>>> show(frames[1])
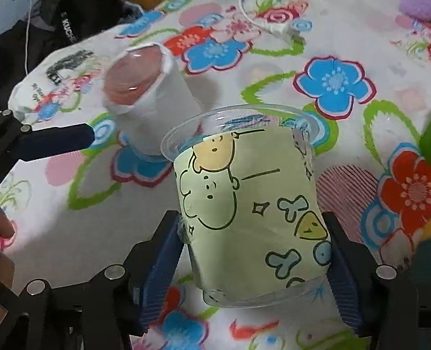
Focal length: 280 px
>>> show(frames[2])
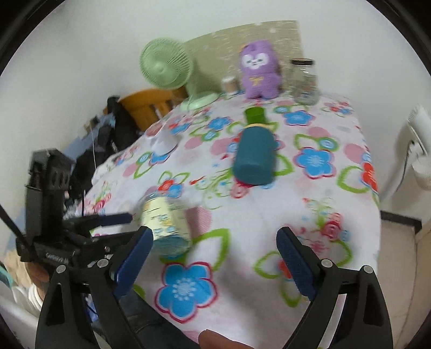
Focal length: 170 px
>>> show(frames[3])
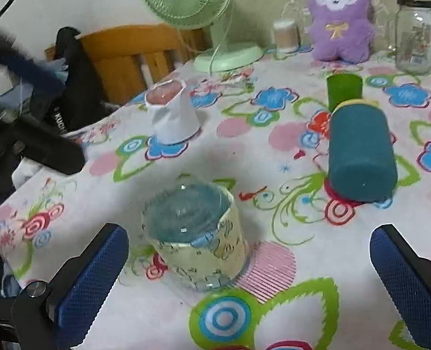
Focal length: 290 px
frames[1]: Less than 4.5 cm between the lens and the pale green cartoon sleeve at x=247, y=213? nope
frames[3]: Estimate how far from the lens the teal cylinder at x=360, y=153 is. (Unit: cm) 22.5 cm
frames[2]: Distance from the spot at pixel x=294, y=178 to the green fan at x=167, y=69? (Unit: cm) 52.3 cm
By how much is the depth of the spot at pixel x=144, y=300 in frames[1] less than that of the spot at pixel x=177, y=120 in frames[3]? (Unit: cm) 31.3 cm
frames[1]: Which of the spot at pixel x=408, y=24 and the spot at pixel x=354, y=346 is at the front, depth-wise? the spot at pixel x=354, y=346
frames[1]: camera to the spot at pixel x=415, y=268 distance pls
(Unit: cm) 12.3 cm
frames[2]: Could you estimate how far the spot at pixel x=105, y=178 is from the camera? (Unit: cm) 45.8 cm
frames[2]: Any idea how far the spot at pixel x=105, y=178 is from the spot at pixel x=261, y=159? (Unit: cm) 48.0 cm
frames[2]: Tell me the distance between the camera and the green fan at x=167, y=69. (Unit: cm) 45.3 cm
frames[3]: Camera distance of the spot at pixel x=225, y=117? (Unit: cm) 43.7 cm
